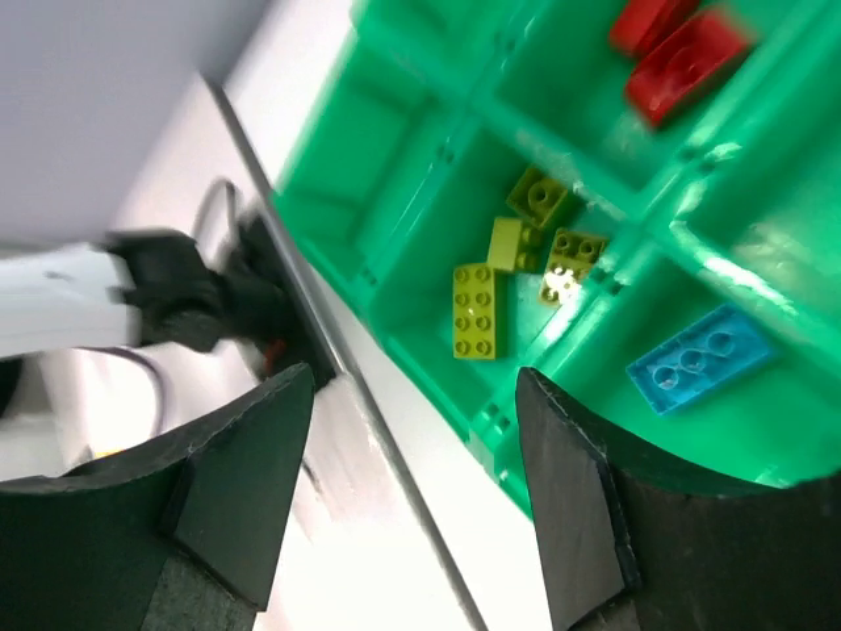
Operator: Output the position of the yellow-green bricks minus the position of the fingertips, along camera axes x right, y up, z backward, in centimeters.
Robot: (3.4, 1.9, -19.6)
